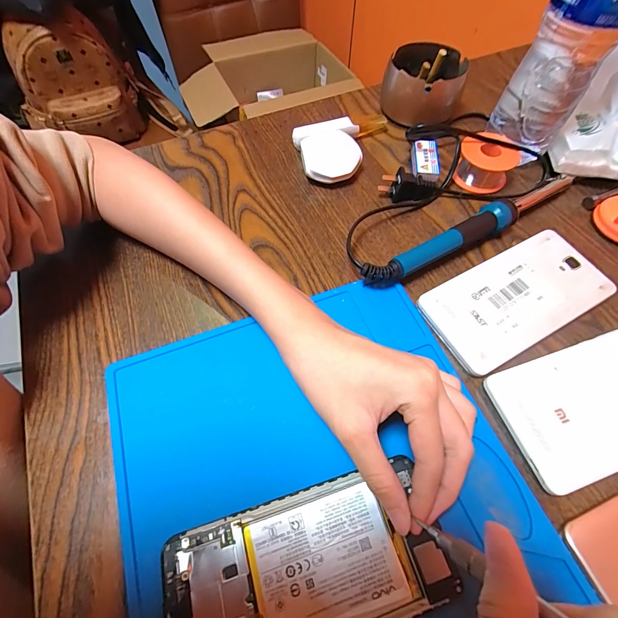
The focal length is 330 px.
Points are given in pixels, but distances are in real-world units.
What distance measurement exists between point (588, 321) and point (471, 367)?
0.369 ft

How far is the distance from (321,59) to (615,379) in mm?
966

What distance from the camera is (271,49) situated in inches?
33.61

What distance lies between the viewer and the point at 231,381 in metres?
0.231

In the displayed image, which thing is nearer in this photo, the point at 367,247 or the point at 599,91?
the point at 367,247

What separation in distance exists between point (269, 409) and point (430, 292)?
0.484 feet

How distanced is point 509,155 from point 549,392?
222 mm

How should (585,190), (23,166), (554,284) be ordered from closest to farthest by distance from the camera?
1. (23,166)
2. (554,284)
3. (585,190)

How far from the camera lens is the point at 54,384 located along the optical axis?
0.760 ft

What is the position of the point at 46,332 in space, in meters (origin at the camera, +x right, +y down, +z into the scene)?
(-0.199, 0.018, 0.250)

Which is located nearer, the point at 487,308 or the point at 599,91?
the point at 487,308

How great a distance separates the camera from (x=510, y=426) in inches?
8.35

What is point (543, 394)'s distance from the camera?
0.713 feet

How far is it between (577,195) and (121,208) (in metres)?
0.418

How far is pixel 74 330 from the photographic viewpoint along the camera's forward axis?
252 mm

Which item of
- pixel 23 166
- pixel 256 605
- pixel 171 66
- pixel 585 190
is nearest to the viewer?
pixel 256 605

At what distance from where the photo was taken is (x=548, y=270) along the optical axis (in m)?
0.262

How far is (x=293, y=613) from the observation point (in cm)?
16.6

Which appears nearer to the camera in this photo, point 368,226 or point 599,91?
point 368,226

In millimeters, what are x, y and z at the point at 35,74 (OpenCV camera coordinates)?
(-545, -469, 658)

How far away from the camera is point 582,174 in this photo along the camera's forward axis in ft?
1.050

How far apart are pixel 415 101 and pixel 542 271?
0.233 meters

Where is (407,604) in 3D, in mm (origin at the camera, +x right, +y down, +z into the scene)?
(51, 151, 168)
